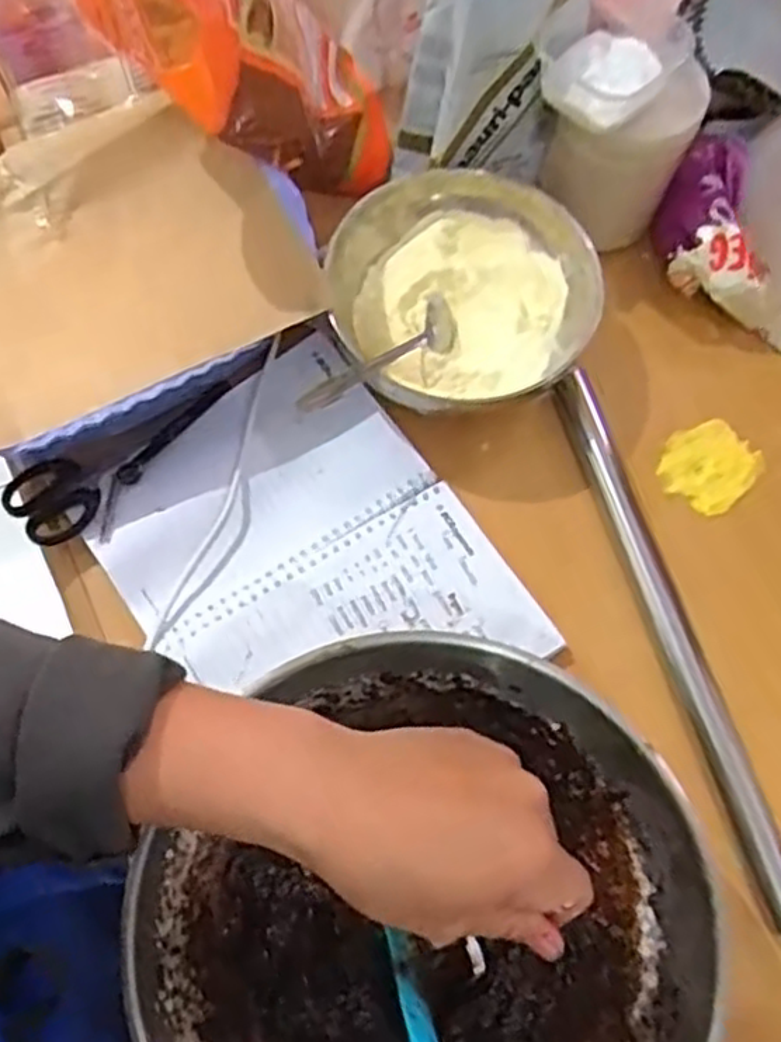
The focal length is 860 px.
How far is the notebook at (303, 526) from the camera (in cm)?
53.4
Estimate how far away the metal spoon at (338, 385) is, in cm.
52.1
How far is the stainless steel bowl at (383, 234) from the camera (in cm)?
56.6
